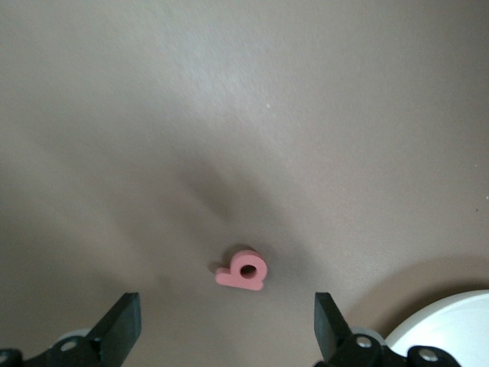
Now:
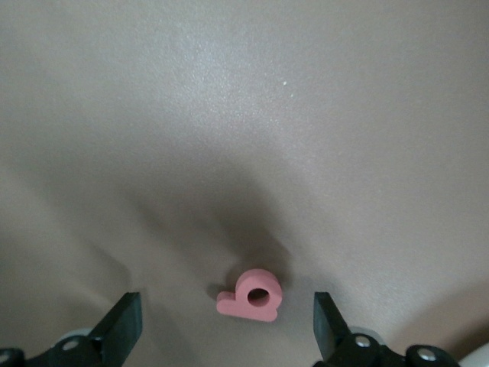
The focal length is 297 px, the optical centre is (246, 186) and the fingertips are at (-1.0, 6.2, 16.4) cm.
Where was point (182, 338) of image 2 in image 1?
[188, 303]
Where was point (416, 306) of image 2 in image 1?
[373, 278]
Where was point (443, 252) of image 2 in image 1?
[395, 236]
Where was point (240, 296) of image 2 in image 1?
[234, 271]
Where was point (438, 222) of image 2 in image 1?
[391, 212]
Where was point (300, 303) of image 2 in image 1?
[282, 276]
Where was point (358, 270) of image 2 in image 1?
[328, 250]
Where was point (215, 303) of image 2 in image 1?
[214, 275]
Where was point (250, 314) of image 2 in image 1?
[242, 284]
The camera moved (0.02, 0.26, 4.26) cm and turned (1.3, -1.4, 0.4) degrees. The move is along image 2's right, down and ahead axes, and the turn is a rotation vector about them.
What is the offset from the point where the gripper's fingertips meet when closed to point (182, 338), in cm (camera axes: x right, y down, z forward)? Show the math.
Same point in image 1: (188, 303)
Lens distortion: small
Without the rotation = (188, 303) rotated by (-1.3, 1.4, -0.4) degrees = (196, 311)
Shift in y = 311 - 338 = -27 px
Pixels from centre = 311 - 186 = 125 px
Depth = (focal length × move down - pixels from centre × move ahead) / shift = (297 × 0.26 - 125 × 4.26) / (-27) = (77.22 - 532.5) / (-27) = -455.28 / (-27) = 16.9 cm
Right of the camera = (x - centre x) × depth / focal length = (182 - 246) × 16.9 / 297 = -3.6 cm
Down from the camera = (y - centre y) × depth / focal length = (338 - 186) × 16.9 / 297 = 8.6 cm
From the fingertips = (right, down, depth) - fingertips = (-3.6, 8.6, 16.9) - (-1.0, 6.2, 16.4) = (-2.6, 2.4, 0.5) cm
Between the fingers? no
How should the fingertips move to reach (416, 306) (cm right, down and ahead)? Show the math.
Same point in image 1: (373, 278)
Lens distortion: small
Without the rotation = (373, 278) rotated by (-1.3, 1.4, -0.4) degrees = (383, 286)
Shift in x = 383 - 416 = -33 px
Pixels from centre = 383 - 246 = 137 px
Depth = (focal length × move right - pixels from centre × move ahead) / shift = (297 × 0.02 - 137 × 4.26) / (-33) = (5.94 - 583.62) / (-33) = -577.68 / (-33) = 17.5 cm
Right of the camera = (x - centre x) × depth / focal length = (416 - 246) × 17.5 / 297 = 10.0 cm
Down from the camera = (y - centre y) × depth / focal length = (306 - 186) × 17.5 / 297 = 7.1 cm
From the fingertips = (right, down, depth) - fingertips = (10.0, 7.1, 17.5) - (-1.0, 6.2, 16.4) = (11.0, 0.9, 1.1) cm
Between the fingers? no
